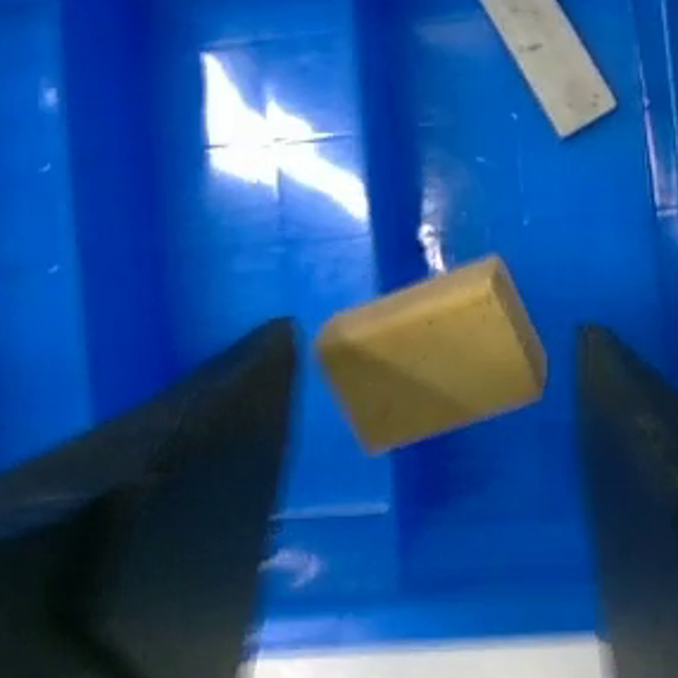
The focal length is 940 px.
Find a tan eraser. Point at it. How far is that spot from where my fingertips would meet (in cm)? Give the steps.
Where the fingertips would meet: pixel (431, 344), depth ≈ 14.9 cm
Tan eraser: pixel (438, 355), depth ≈ 14.9 cm
Forward = object depth - fingertip depth = 14.9 - 14.9 = 0.0 cm
Right of the fingertips ≈ 0.1 cm
Down from the fingertips ≈ 0.2 cm
Distance = √(forward² + right² + down²) = √(0.0² + 0.1² + 0.2²) = 0.2 cm
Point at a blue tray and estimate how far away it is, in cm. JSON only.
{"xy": [36, 129], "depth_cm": 31.3}
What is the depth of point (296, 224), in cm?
30.5
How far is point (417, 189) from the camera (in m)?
0.302
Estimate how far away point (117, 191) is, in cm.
28.3
